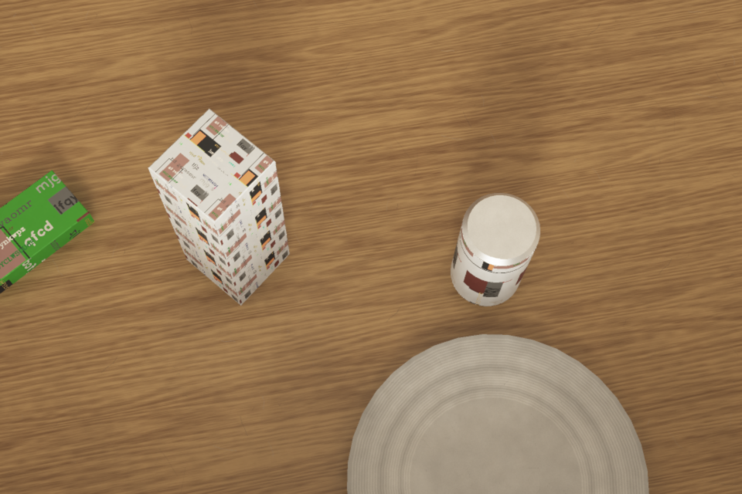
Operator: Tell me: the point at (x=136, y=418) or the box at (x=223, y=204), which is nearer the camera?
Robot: box at (x=223, y=204)
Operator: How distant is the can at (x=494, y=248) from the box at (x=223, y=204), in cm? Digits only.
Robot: 23.2
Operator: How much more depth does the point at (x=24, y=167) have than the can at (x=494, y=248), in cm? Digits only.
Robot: 15.2
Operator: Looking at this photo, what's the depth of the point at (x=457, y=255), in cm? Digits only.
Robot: 95.4
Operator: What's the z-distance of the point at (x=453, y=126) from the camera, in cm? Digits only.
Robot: 107.2
